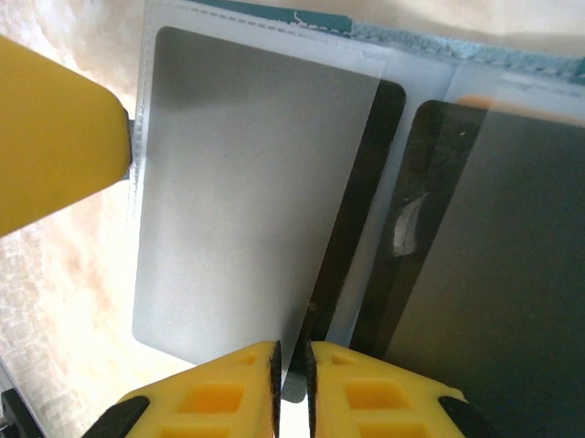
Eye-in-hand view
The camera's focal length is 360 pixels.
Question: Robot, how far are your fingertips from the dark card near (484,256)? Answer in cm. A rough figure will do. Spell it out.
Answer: five centimetres

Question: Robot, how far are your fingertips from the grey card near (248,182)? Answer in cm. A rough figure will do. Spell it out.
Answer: five centimetres

